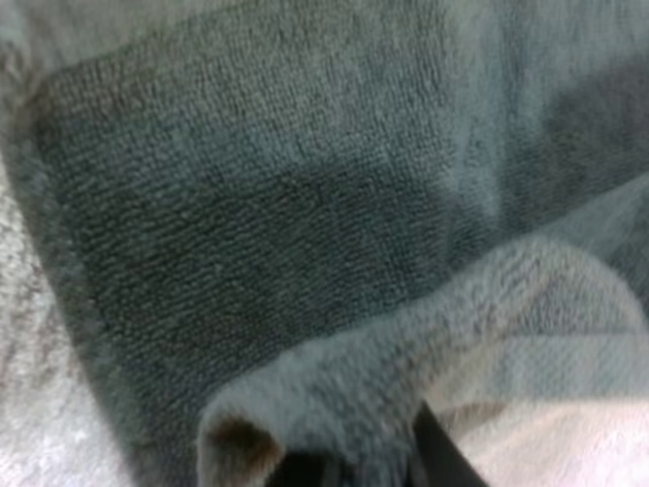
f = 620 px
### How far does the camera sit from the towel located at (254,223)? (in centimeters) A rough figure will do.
From the viewpoint of this photo, the towel located at (254,223) is 16 cm away.

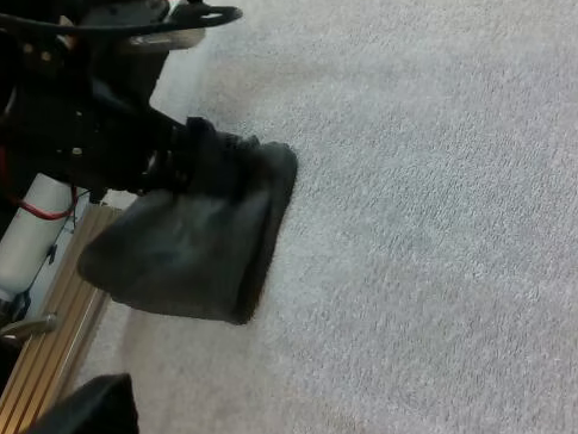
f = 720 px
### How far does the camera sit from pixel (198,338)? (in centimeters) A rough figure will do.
From the viewpoint of this photo, pixel (198,338) is 57 cm away.

